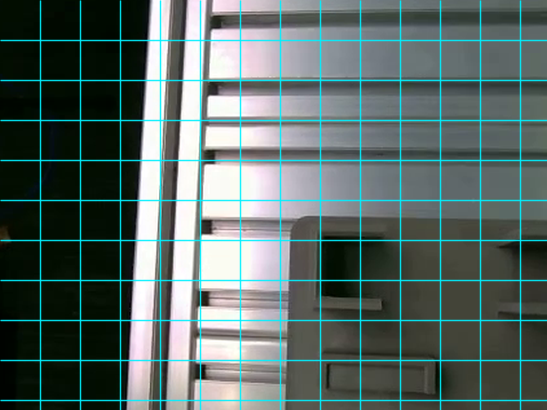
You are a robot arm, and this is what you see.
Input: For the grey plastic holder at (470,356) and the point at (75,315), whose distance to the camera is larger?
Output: The point at (75,315)
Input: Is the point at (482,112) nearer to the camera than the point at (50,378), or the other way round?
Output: The point at (482,112)
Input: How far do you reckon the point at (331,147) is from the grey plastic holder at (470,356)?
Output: Around 13.3 centimetres
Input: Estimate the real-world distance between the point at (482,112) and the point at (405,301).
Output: Around 11.1 centimetres
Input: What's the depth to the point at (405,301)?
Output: Around 25.8 centimetres
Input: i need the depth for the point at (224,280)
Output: Around 28.3 centimetres
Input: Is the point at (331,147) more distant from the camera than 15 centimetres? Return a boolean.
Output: True
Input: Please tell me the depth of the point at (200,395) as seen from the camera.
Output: Around 27.5 centimetres
